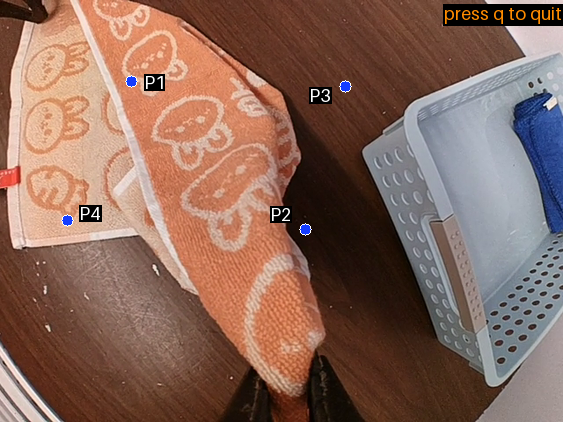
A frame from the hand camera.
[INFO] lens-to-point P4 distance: 187 mm
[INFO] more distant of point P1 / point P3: point P3
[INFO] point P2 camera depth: 220 mm
